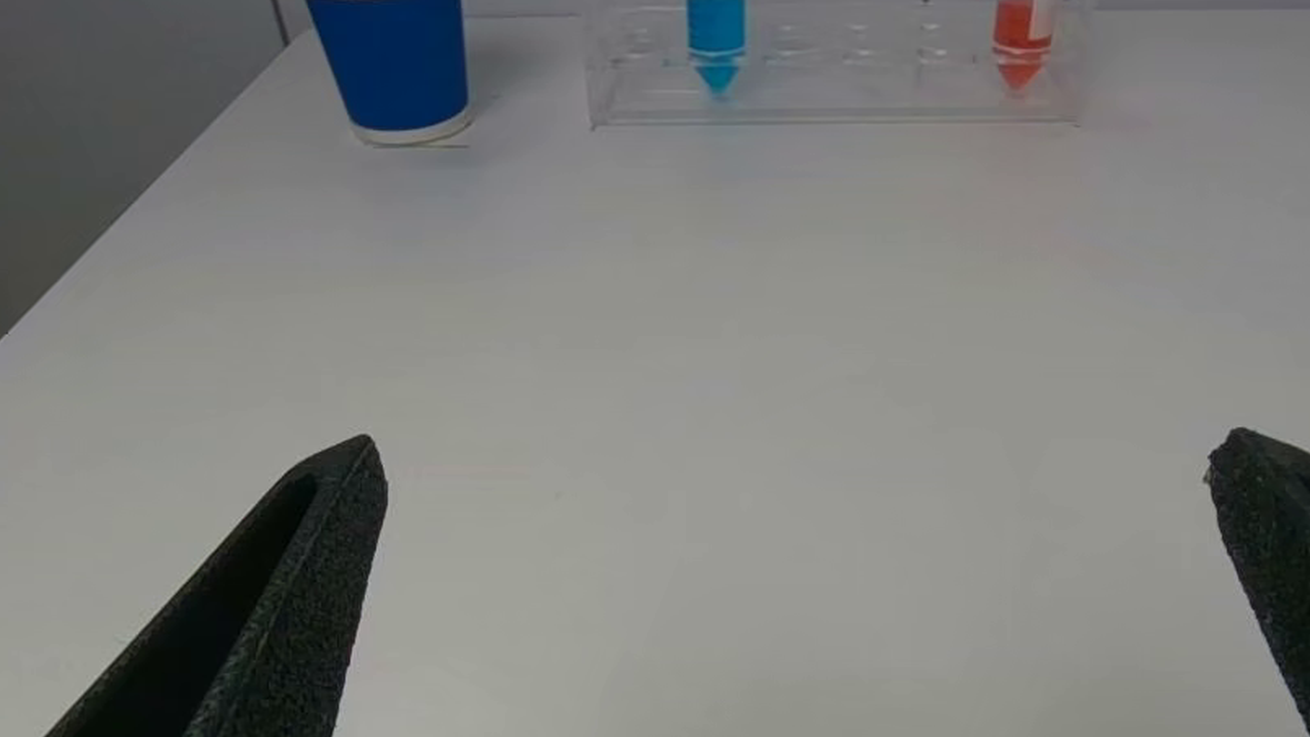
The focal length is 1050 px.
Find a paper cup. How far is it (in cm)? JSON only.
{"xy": [401, 8], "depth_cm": 45.8}
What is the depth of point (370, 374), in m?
0.363
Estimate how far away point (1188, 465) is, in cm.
31.6
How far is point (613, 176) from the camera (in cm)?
47.4
